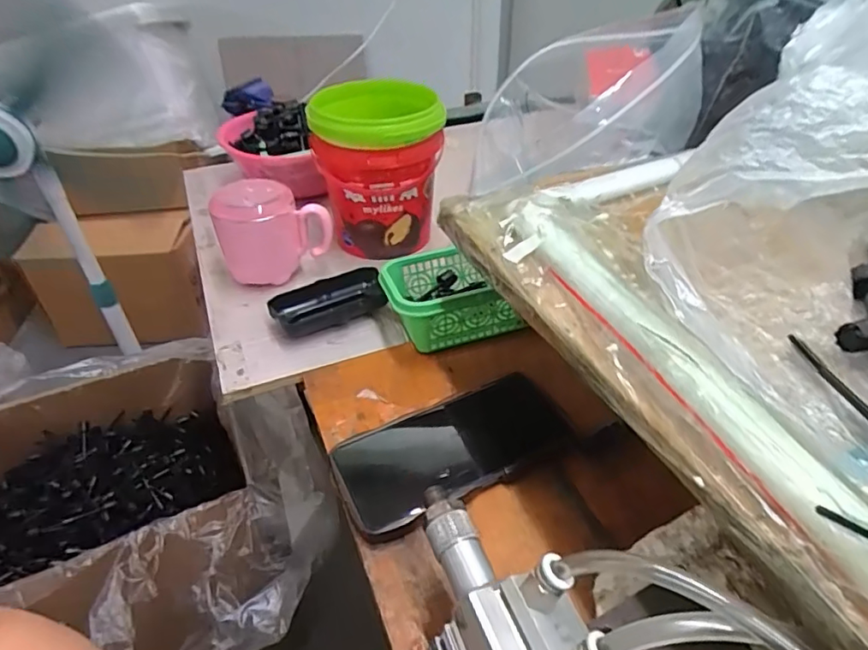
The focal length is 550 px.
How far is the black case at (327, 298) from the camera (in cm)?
52.2
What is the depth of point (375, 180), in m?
0.529
